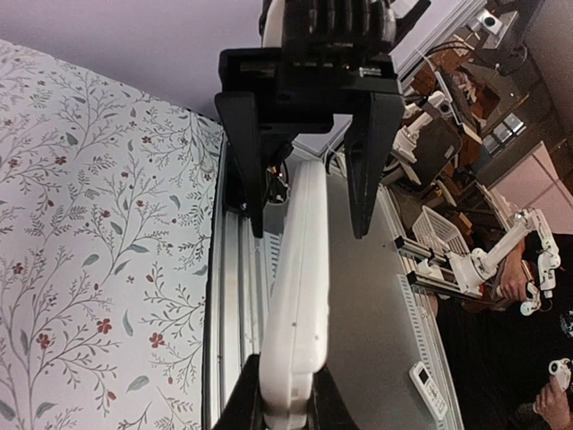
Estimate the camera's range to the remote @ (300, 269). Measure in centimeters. Close to 9.0 cm.
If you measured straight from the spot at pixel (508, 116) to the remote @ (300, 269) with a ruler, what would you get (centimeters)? Looks like 479.9 cm.
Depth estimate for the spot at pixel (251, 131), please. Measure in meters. 0.152 m, roughly.
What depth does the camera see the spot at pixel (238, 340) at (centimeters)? The spot at pixel (238, 340) sits about 37.0 cm away.
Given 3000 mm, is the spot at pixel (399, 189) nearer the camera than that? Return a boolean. true
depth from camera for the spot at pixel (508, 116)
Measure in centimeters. Roughly 341.2 cm from the viewpoint.
